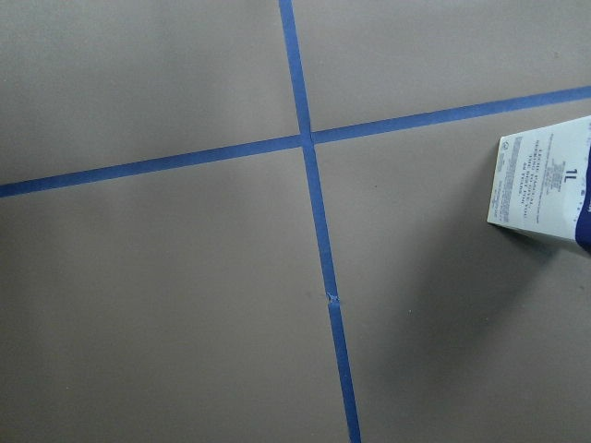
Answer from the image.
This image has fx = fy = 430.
(1) So how far away from us is the surface at (402,218) in this picture in millimeters?
Solution: 347
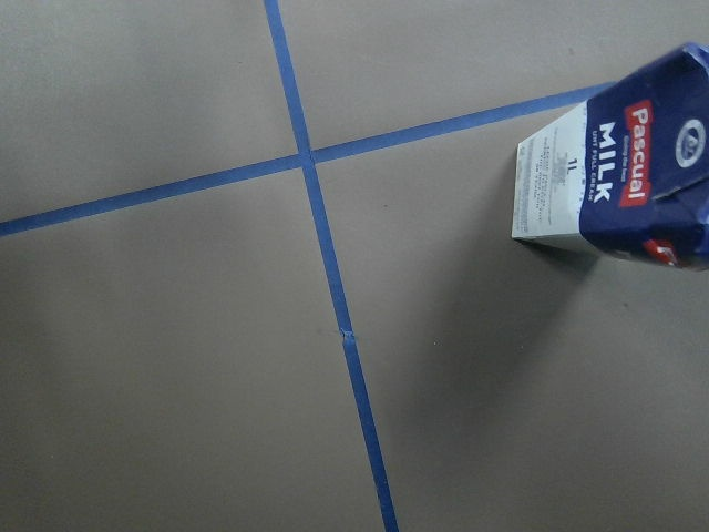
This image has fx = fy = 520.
(2) So how far away from us is the surface at (20,203) in this picture in millimeters?
Solution: 373
